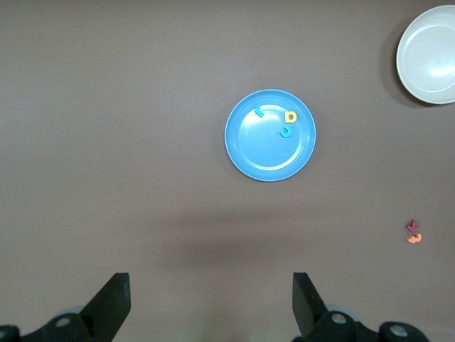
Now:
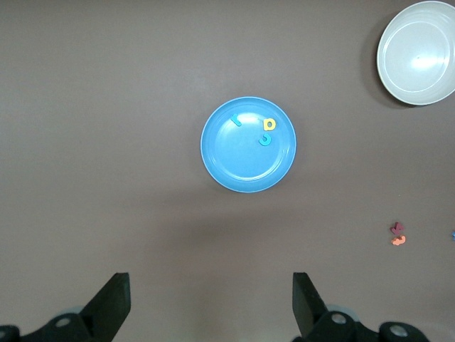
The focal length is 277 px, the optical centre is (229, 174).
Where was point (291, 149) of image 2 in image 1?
[311, 141]
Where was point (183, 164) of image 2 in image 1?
[207, 151]
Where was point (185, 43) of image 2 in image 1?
[215, 38]
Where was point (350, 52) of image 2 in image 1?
[371, 52]
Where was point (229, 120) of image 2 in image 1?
[253, 112]
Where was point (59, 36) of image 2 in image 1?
[100, 29]
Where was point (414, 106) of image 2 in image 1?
[433, 105]
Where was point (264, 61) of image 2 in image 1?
[288, 57]
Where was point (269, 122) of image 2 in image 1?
[291, 115]
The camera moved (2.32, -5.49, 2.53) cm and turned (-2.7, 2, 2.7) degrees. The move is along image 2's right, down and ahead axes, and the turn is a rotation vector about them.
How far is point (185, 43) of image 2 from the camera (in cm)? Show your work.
In image 1: (215, 38)
Lens distortion: small
Without the rotation = (215, 38) rotated by (2.7, -2, -2.7) degrees = (198, 22)
Shift in y = 22 − 43 = -21 px
Pixels from centre = 22 − 174 = -152 px
Depth = (focal length × move down − pixels from centre × move ahead) ÷ shift = (277 × (-5.49) − (-152) × 2.53) ÷ (-21) = (-1520.73 − (-384.56)) ÷ (-21) = -1136.17 ÷ (-21) = 54.1 cm
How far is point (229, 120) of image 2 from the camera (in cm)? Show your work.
In image 1: (253, 112)
Lens distortion: small
Without the rotation = (253, 112) rotated by (2.7, -2, -2.7) degrees = (240, 97)
Shift in y = 97 − 120 = -23 px
Pixels from centre = 97 − 174 = -77 px
Depth = (focal length × move down − pixels from centre × move ahead) ÷ shift = (277 × (-5.49) − (-77) × 2.53) ÷ (-23) = (-1520.73 − (-194.81)) ÷ (-23) = -1325.92 ÷ (-23) = 57.6 cm
